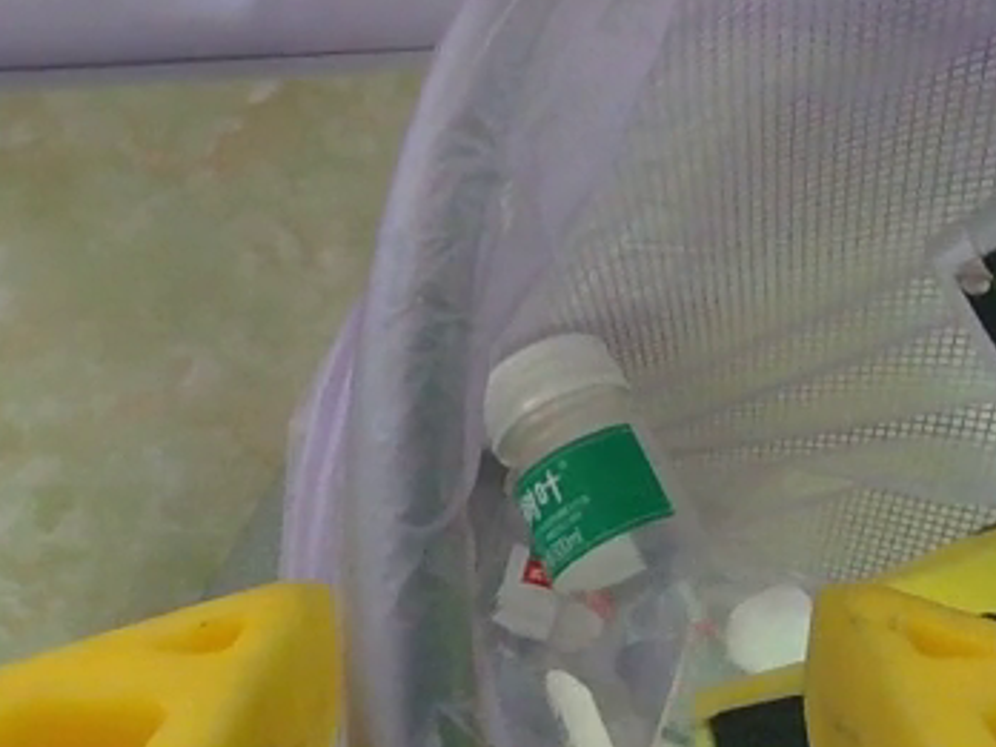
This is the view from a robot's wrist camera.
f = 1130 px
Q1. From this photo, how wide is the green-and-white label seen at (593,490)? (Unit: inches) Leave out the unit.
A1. 1.5

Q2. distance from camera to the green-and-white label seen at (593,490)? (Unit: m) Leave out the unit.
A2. 0.314

